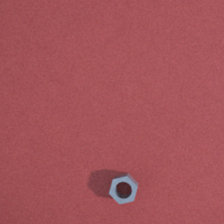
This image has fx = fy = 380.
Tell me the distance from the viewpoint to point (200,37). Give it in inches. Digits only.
7.2
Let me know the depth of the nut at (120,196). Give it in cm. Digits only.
18.9
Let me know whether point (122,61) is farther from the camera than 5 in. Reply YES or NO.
YES
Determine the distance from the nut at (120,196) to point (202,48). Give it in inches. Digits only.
3.3
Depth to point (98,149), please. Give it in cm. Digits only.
19.3
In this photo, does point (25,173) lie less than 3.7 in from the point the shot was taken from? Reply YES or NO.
NO
